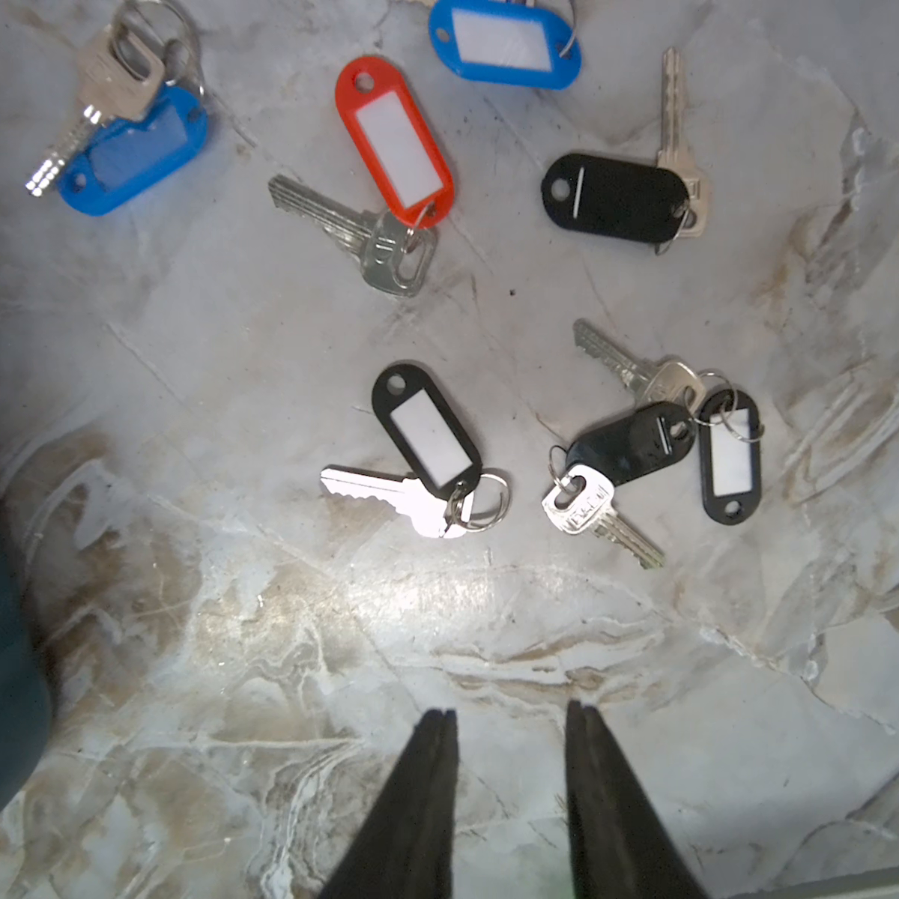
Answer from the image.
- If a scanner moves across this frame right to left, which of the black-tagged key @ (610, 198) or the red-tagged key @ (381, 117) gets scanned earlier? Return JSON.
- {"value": "the black-tagged key"}
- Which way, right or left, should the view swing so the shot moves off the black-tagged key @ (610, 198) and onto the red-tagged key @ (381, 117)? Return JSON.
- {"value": "left"}
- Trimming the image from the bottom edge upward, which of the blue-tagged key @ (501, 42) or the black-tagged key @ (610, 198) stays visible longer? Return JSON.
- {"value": "the blue-tagged key"}
